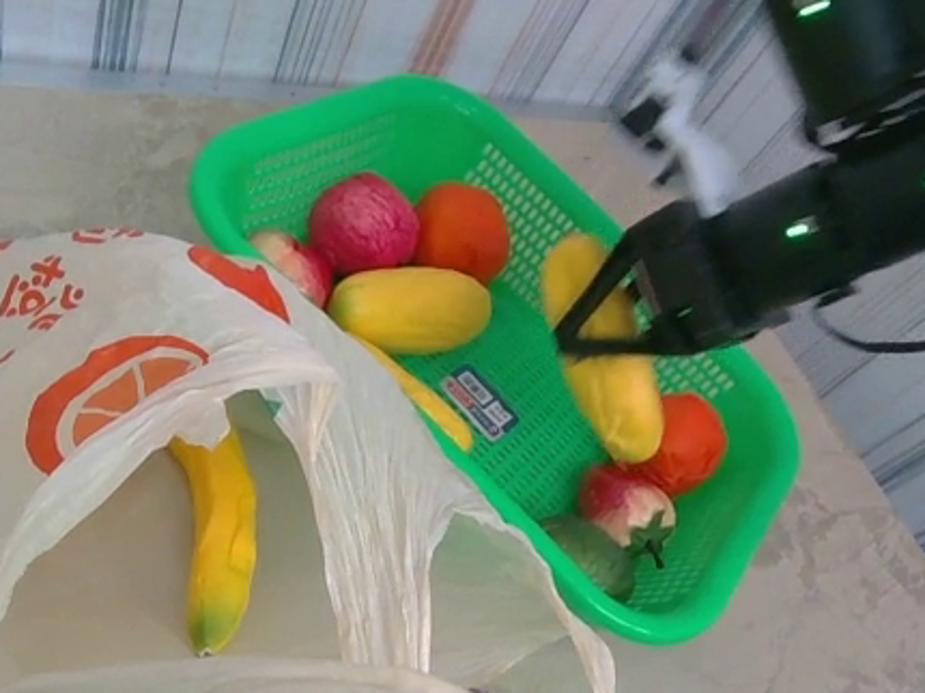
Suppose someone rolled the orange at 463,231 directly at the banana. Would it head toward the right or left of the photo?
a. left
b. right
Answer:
a
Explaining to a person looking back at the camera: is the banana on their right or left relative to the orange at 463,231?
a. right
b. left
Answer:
a
